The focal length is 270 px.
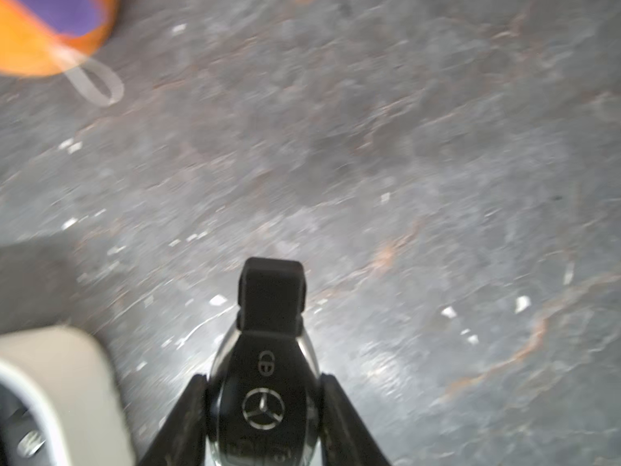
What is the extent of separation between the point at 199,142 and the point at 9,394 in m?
0.21

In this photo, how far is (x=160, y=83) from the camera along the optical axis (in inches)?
6.75

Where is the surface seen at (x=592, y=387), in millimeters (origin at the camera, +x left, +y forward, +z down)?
(-186, 219, 97)

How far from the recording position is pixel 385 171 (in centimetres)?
19.2

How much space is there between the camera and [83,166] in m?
0.17

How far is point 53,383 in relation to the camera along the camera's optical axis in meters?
0.13

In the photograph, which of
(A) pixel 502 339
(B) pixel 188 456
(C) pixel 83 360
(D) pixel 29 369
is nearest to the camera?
(B) pixel 188 456

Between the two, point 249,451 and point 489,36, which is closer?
point 249,451

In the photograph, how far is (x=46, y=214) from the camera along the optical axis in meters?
0.17

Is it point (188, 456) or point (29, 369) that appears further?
point (29, 369)

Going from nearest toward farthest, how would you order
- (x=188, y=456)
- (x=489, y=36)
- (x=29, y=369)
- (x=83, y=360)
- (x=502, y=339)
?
(x=188, y=456), (x=29, y=369), (x=83, y=360), (x=489, y=36), (x=502, y=339)

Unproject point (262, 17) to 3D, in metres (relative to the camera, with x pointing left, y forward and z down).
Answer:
(0.032, 0.175, -0.131)

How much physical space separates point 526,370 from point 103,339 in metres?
0.30

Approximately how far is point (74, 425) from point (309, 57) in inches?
9.78

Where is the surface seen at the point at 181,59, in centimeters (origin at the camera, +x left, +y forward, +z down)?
(8.7, 17.1, -10.9)

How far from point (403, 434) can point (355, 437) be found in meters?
0.18

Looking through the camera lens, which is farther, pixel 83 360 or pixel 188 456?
pixel 83 360

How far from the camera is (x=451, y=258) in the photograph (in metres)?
0.20

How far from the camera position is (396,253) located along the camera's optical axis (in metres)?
0.20

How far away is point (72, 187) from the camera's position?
6.75 inches

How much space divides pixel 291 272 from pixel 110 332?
0.18 metres

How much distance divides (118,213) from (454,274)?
0.24 metres

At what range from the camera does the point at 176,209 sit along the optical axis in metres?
0.18
